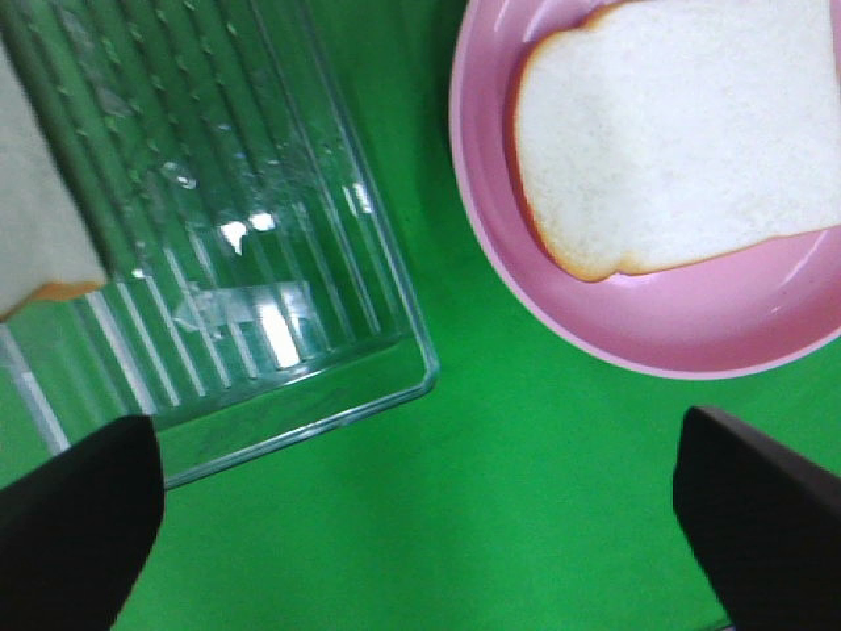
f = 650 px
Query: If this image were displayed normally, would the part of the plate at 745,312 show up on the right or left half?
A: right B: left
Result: A
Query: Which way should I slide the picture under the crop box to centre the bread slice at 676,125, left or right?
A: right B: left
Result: B
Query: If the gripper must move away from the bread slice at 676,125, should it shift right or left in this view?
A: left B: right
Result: A
